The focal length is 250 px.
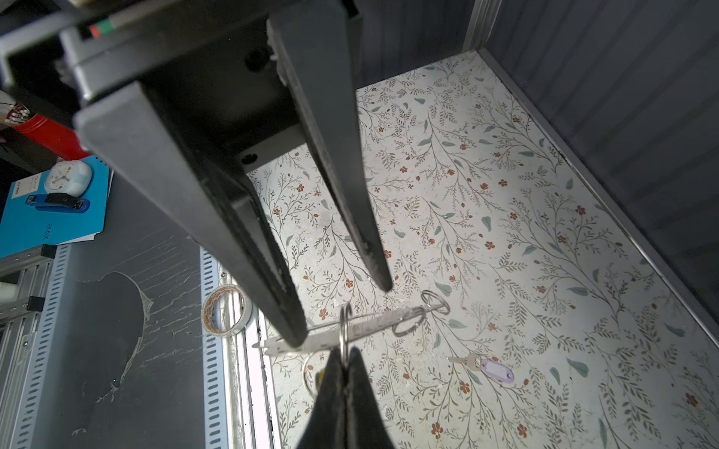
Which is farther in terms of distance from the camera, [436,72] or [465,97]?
[436,72]

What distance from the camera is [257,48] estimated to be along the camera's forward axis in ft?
0.247

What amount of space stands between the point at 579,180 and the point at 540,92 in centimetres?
23.0

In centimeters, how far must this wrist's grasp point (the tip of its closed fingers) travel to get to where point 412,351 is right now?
40.2

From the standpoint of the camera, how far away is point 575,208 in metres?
0.504

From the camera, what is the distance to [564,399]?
1.283ft

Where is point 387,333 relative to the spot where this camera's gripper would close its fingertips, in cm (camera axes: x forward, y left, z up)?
(36.6, -7.0, -14.1)

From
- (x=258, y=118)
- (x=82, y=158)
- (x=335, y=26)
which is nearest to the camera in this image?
(x=335, y=26)

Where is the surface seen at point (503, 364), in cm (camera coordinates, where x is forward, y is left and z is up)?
(41.9, -25.9, -22.4)

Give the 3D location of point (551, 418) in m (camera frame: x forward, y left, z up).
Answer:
(0.385, -0.311, -0.282)

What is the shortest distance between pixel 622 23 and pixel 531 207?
312 millimetres

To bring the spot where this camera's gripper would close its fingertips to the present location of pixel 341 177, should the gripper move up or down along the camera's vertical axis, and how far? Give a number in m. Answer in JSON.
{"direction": "up", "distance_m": 0.062}

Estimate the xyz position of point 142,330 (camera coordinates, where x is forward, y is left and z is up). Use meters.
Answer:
(0.521, 0.427, -0.213)

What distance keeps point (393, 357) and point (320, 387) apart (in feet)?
1.381

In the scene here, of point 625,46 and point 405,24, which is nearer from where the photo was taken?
point 625,46

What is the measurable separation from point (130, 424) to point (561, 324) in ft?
2.559

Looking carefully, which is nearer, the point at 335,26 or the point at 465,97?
the point at 335,26

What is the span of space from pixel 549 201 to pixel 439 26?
528 mm

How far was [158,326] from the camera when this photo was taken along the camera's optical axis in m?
0.519

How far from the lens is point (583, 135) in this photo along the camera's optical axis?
1.783 feet

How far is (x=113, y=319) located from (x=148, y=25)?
70.0cm

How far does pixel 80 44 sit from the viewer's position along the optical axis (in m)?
0.062

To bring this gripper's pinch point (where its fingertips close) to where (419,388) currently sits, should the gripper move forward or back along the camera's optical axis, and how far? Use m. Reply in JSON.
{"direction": "forward", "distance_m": 0.326}

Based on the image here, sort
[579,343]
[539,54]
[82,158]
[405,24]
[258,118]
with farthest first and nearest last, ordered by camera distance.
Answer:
[82,158], [405,24], [539,54], [579,343], [258,118]

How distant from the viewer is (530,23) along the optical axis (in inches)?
23.05

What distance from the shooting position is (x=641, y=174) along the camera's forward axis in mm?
464

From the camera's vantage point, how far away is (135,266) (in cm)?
58.3
